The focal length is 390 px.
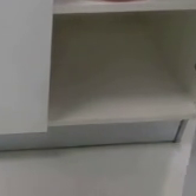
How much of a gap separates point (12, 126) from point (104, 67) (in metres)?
0.317

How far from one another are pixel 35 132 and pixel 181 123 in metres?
0.373

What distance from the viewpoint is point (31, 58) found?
0.766 meters

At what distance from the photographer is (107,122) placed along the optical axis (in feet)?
3.071

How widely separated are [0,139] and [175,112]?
42.1 cm

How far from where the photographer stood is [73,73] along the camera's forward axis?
1.023m

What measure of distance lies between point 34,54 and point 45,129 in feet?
0.640

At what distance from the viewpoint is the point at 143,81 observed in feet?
3.381

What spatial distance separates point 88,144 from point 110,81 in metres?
0.167

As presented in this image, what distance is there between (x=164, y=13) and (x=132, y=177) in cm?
47.0

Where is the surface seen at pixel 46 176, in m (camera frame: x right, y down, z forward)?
(-0.120, 0.186, 0.903)

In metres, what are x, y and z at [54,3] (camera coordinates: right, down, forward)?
(-0.082, -0.177, 0.749)

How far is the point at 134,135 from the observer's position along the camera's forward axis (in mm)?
1022

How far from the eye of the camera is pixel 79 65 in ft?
3.439

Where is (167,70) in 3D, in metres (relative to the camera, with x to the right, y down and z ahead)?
(0.175, -0.069, 1.075)

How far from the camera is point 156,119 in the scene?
0.964 m

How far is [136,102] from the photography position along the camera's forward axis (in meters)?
0.979

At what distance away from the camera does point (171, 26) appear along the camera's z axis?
3.616 ft
